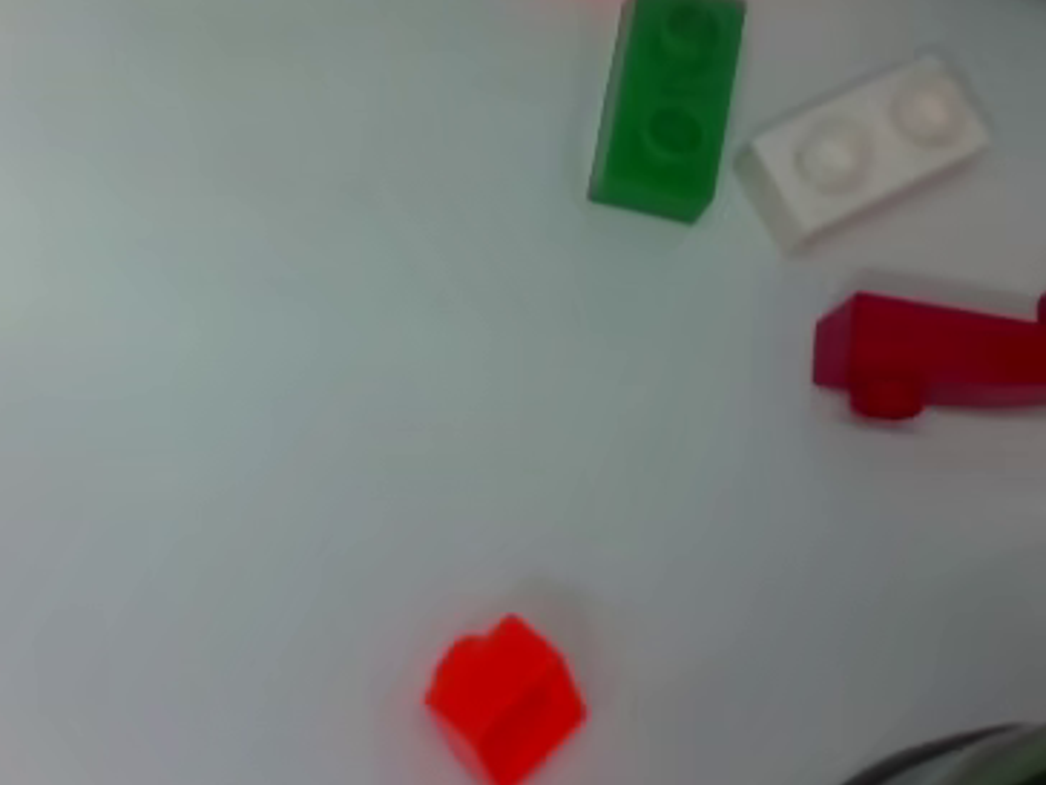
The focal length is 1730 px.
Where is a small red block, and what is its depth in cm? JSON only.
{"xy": [504, 700], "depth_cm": 21.8}
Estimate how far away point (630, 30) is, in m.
0.245
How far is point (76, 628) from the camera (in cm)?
22.4
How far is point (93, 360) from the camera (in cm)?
23.5
